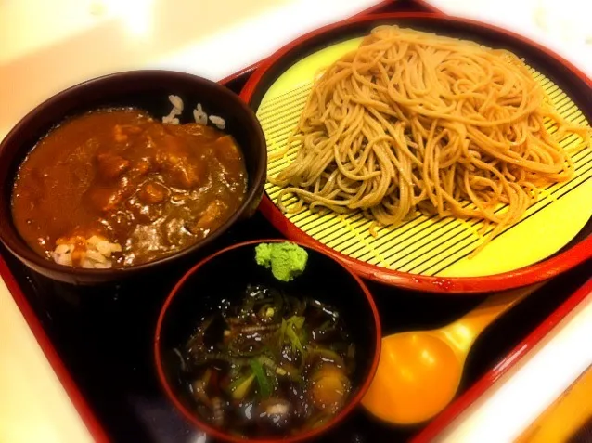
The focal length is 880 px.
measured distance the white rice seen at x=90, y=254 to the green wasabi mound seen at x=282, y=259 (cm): 9
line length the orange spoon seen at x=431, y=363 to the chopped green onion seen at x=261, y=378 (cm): 9
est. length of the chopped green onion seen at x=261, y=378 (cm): 2
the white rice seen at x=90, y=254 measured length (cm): 3
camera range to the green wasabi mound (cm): 42
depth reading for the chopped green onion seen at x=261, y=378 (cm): 41
